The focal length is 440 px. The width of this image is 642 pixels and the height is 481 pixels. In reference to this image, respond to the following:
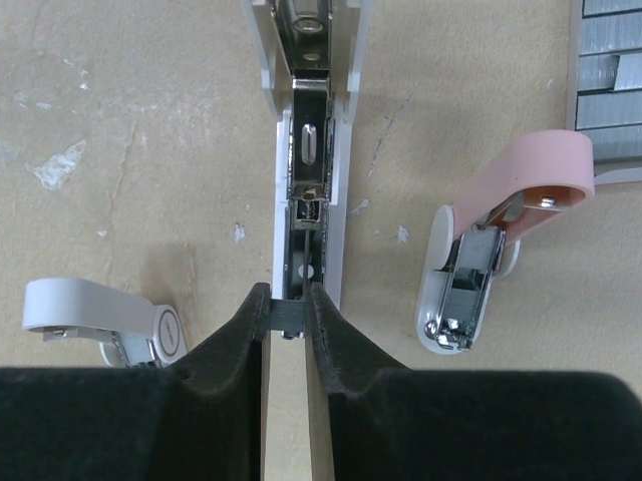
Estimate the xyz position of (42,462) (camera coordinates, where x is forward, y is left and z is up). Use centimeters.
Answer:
(2.9, 2.0, -1.6)

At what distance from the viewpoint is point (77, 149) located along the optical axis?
185 millimetres

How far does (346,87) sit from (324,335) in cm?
7.4

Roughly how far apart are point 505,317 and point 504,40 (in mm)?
115

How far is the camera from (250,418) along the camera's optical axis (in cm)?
7.0

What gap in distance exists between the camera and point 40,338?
0.681 ft

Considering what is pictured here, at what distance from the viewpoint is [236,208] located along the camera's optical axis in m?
0.190

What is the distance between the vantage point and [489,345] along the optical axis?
20.2 centimetres

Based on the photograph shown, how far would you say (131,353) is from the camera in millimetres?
180

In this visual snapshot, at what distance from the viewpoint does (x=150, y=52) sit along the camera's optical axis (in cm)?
17.6

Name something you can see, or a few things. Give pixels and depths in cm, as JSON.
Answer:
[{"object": "small white stapler", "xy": [100, 322], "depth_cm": 14.3}, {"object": "pink stapler", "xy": [502, 190], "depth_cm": 12.6}, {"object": "grey tray", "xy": [632, 81], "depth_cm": 16.7}]

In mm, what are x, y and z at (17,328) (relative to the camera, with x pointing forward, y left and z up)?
(206, 152, -44)

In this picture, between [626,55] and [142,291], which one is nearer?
[626,55]

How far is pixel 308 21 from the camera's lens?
0.104m

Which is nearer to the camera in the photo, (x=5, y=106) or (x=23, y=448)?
(x=23, y=448)

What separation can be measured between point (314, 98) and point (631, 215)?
0.475ft

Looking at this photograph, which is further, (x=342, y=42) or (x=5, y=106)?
(x=5, y=106)

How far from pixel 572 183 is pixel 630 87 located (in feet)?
0.279
